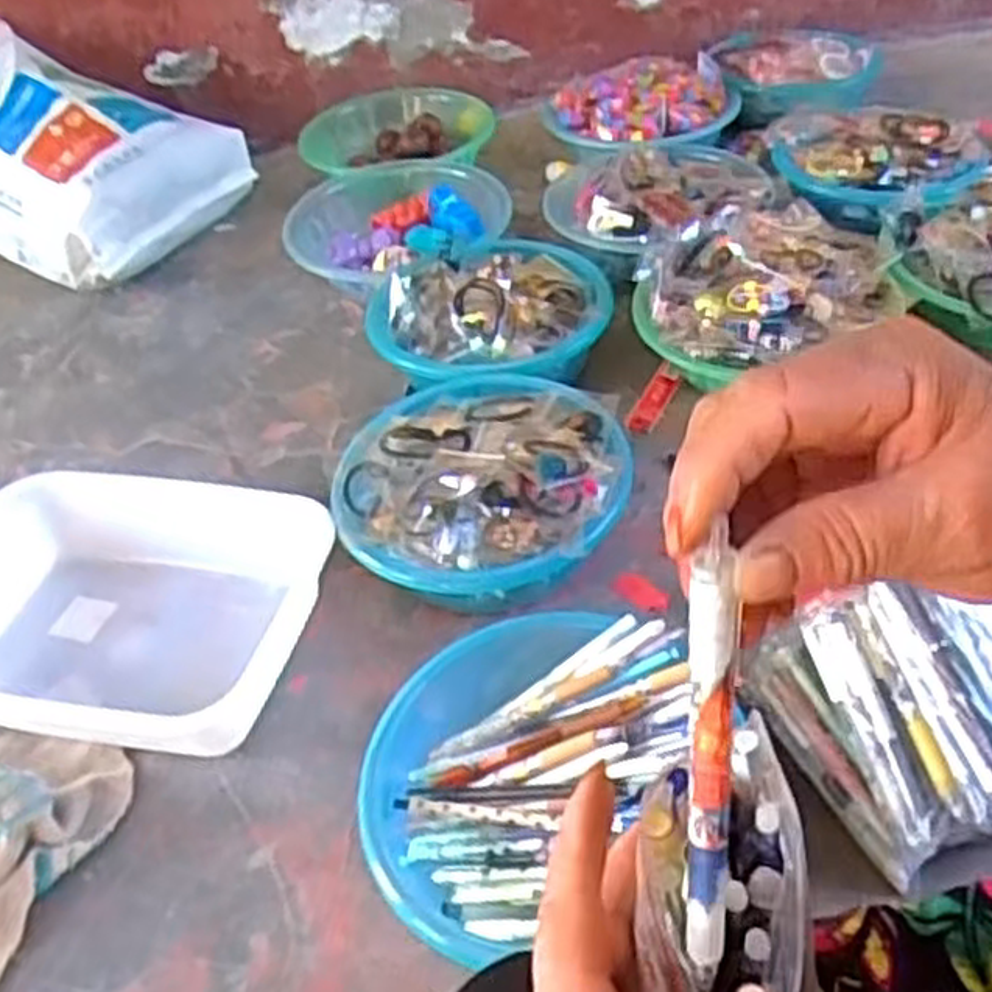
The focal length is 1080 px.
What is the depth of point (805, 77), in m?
1.376
